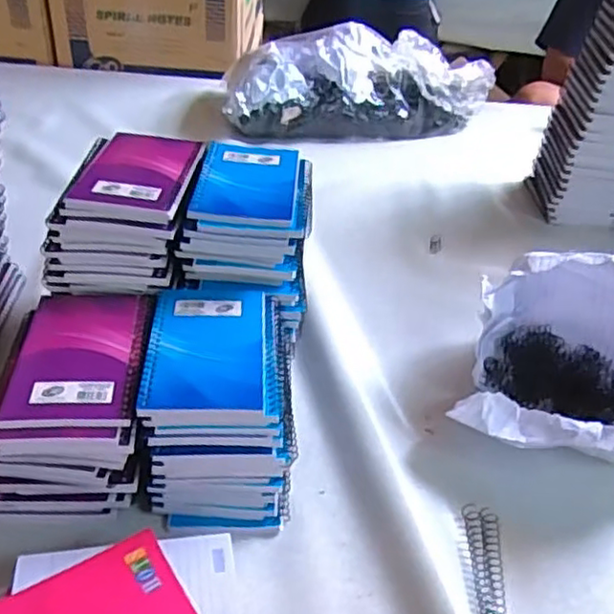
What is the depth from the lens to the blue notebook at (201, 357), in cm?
46.9
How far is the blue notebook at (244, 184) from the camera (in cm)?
55.0
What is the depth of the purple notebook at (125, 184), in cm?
54.5
